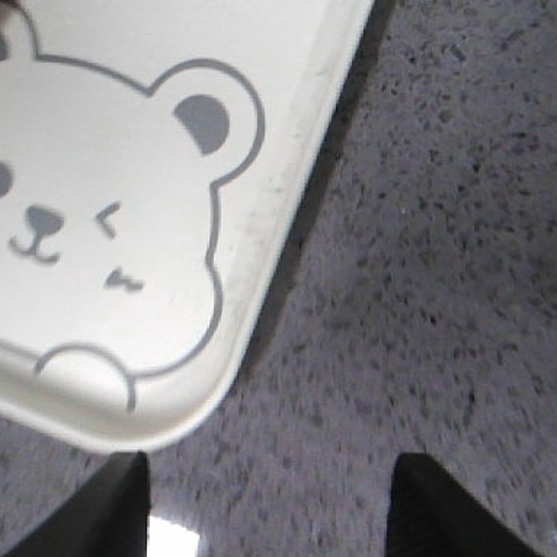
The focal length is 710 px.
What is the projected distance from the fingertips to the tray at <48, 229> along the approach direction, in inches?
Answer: 3.9 in.
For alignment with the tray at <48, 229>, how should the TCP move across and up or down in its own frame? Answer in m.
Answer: 0.063 m to the left, 0.023 m up.
